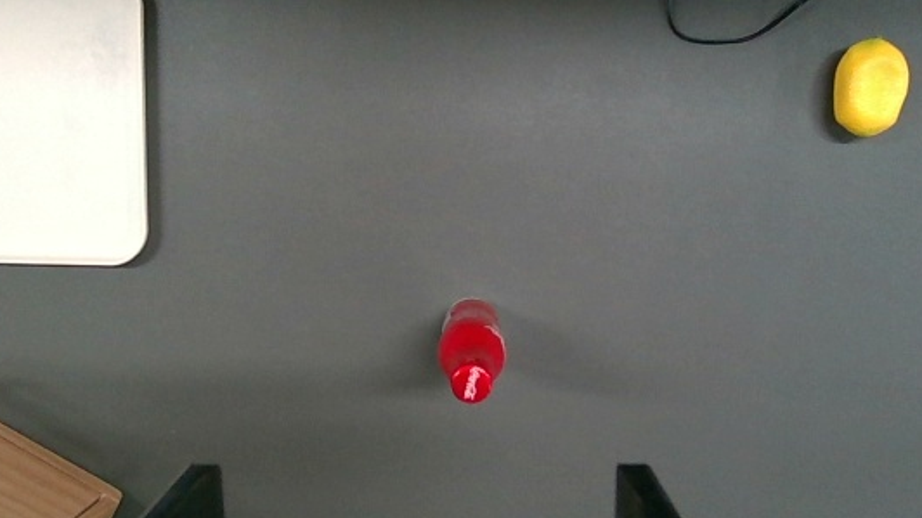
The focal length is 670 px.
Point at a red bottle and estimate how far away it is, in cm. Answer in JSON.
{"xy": [470, 347], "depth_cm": 47.7}
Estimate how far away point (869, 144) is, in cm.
60.2
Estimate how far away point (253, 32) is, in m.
0.599
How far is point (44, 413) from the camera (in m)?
0.636
